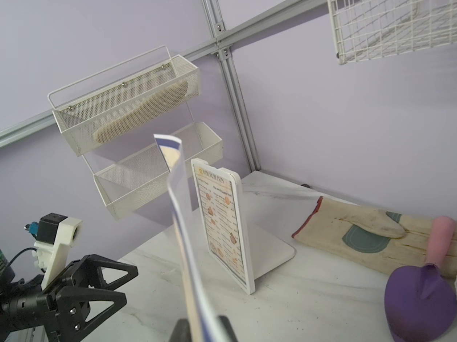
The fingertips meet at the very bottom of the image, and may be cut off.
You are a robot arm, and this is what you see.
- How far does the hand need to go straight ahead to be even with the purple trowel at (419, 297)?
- ~6.5 in
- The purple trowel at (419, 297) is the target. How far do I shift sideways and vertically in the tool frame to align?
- right: 11.1 in; down: 6.5 in
